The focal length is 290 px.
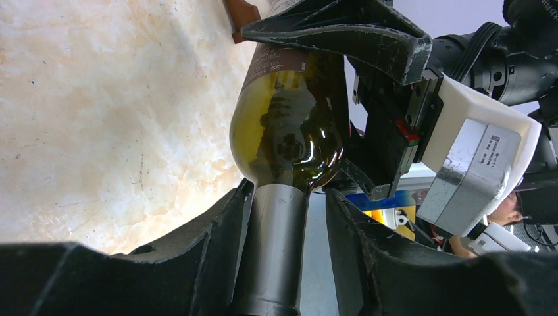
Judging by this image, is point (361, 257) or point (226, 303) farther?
point (226, 303)

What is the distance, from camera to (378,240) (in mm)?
82

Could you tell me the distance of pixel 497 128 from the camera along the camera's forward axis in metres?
0.123

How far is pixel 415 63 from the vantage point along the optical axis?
5.13 inches

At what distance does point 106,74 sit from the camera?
0.224 m

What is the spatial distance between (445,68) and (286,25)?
0.102 m

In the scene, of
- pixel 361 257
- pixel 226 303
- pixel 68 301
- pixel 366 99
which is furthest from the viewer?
pixel 366 99

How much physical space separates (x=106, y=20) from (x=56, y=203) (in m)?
0.149

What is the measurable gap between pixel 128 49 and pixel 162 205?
0.465 ft

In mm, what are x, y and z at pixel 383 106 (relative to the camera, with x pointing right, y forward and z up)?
(66, 186, 33)

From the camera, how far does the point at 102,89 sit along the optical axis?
22.0 centimetres

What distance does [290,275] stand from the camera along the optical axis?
0.103 m

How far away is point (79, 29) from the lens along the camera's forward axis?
0.208m

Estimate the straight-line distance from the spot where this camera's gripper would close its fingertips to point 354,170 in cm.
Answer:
8.3

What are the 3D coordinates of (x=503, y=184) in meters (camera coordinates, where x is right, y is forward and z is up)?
(0.088, 0.112, -0.011)

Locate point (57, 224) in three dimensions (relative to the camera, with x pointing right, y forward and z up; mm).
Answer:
(-146, 181, -43)

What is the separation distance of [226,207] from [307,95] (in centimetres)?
7.2

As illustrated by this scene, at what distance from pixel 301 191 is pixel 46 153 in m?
0.170

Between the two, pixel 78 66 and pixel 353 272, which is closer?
pixel 353 272

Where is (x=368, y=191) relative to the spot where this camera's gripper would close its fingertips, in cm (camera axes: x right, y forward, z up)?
(6.1, 5.7, -0.5)

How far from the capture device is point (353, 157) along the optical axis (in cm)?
21.3

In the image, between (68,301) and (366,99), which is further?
(366,99)

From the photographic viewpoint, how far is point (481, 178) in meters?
0.114

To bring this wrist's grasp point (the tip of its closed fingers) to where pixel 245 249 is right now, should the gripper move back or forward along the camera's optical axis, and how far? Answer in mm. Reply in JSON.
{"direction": "back", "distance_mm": 39}

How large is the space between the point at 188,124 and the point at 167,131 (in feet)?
0.103

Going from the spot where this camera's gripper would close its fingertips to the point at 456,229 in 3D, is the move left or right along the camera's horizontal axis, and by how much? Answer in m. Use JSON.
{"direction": "right", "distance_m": 0.081}

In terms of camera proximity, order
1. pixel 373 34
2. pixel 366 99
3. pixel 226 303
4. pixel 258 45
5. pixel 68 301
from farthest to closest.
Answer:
pixel 366 99 → pixel 258 45 → pixel 373 34 → pixel 226 303 → pixel 68 301
